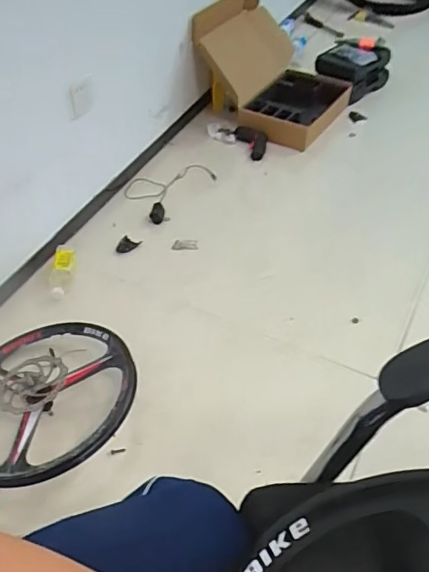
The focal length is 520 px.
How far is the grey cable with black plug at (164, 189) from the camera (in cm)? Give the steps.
Opposite edges: (148, 220), (209, 168)
Real size ≈ 25.5 cm
Size in pixels = √((209 − 148)² + (220 − 168)²) = 80 px
Depth = focal length × real size / size in pixels = 520 × 25.5 / 80 = 165.8 cm
